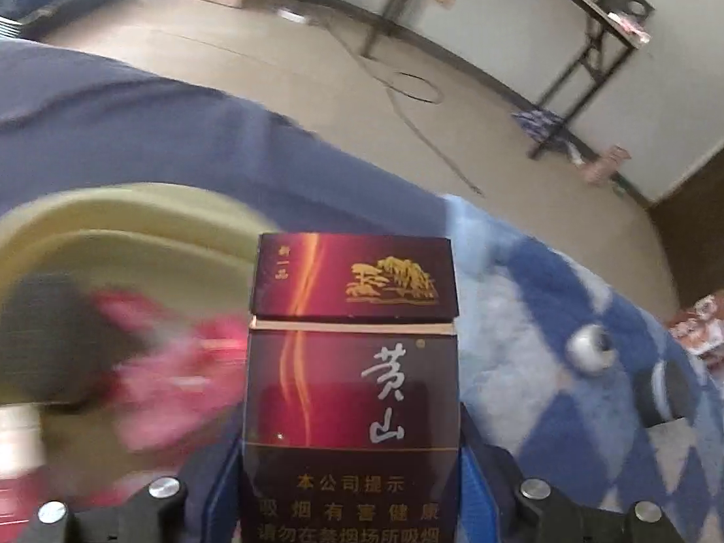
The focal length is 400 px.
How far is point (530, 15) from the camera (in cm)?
130.0
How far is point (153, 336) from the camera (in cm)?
19.8
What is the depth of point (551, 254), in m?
0.378
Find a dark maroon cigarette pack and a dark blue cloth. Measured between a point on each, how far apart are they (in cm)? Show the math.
Dark maroon cigarette pack: at (351, 395), depth: about 9.9 cm
Dark blue cloth: at (90, 120), depth: about 25.3 cm
Offset across the image: about 27.5 cm
Depth offset = 25.3 - 9.9 = 15.4 cm
Straight-line distance = sqrt(offset across the image^2 + depth offset^2) = sqrt(27.5^2 + 15.4^2) = 31.5 cm
